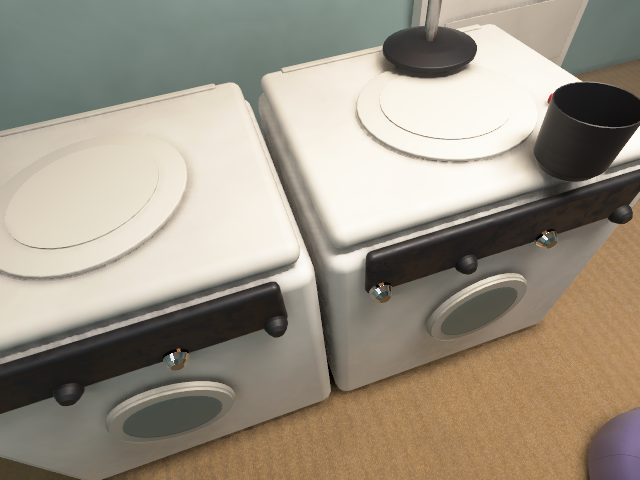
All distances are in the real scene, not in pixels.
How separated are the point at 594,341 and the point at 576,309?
13.7 centimetres

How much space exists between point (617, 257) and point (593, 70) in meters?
1.666

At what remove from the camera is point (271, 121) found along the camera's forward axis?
3.677 feet

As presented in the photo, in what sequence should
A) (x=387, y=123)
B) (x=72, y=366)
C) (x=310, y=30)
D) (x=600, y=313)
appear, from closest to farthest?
(x=72, y=366) → (x=387, y=123) → (x=600, y=313) → (x=310, y=30)

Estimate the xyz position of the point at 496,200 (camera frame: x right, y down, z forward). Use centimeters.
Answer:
(37.1, -8.3, 81.1)

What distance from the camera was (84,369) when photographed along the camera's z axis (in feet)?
2.379

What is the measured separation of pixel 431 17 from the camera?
102.2 centimetres

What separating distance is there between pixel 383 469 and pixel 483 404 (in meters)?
0.413

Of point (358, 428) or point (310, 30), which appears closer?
point (358, 428)

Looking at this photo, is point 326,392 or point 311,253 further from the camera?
point 326,392

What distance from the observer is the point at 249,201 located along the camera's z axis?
0.816 metres

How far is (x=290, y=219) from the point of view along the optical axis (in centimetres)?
87.3

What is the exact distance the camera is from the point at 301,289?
79.1cm

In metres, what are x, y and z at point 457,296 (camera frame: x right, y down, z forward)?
(0.358, 0.147, 1.006)

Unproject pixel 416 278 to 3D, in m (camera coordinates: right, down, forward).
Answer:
(0.217, 0.087, 0.870)

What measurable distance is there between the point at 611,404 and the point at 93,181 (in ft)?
5.615

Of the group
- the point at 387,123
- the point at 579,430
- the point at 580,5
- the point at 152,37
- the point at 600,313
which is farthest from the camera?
the point at 580,5

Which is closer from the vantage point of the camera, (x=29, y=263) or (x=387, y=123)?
(x=29, y=263)

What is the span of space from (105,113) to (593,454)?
1752 millimetres

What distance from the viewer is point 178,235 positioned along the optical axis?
0.769m

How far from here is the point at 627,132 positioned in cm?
67.9

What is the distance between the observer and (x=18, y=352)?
70.1cm

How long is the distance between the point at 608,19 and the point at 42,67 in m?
3.095
